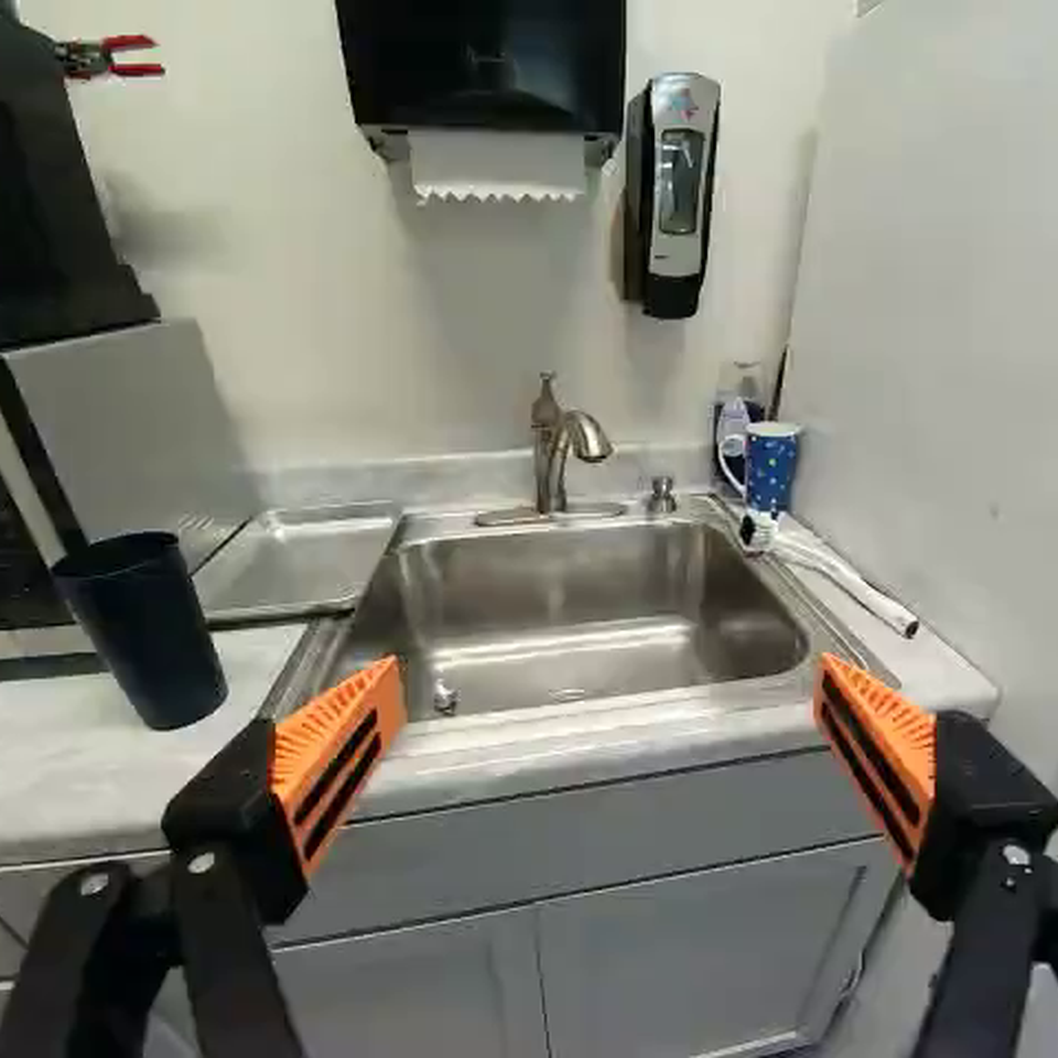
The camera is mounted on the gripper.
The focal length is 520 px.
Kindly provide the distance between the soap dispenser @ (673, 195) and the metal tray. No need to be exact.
about 703 mm
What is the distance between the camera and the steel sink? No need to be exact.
about 852 mm
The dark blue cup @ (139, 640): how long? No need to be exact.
about 174 mm
